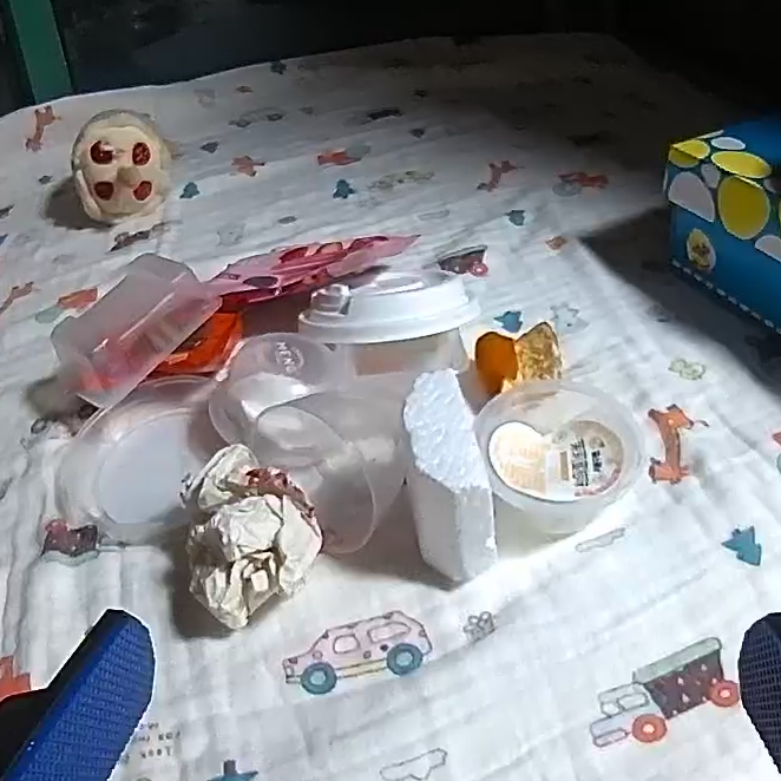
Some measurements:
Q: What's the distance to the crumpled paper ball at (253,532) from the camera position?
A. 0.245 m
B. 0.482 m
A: A
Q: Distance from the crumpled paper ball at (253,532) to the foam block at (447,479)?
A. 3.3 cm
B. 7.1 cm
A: B
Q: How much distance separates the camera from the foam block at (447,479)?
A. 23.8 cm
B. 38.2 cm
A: A
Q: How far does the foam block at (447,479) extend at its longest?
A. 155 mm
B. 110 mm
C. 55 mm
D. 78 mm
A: D
